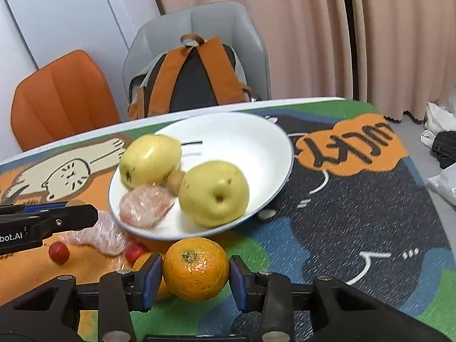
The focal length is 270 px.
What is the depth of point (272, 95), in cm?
146.3
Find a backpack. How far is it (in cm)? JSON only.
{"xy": [200, 73], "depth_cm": 66.9}
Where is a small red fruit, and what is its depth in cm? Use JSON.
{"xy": [58, 252], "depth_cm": 28.5}
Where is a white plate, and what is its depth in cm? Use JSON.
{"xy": [242, 139], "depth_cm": 33.2}
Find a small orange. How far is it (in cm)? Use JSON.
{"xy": [196, 265], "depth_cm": 12.8}
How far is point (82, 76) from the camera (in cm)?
96.4
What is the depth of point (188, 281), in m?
0.13
